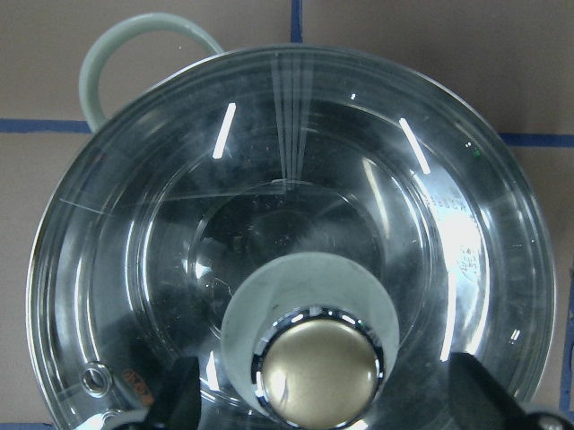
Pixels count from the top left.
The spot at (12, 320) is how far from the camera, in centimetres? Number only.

31.7

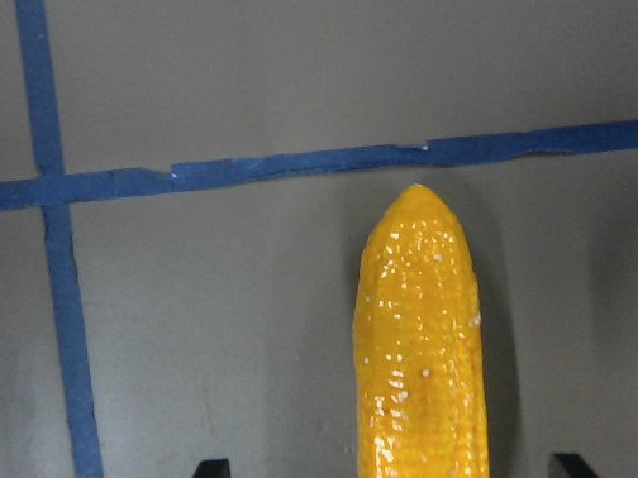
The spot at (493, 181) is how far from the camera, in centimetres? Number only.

20.1

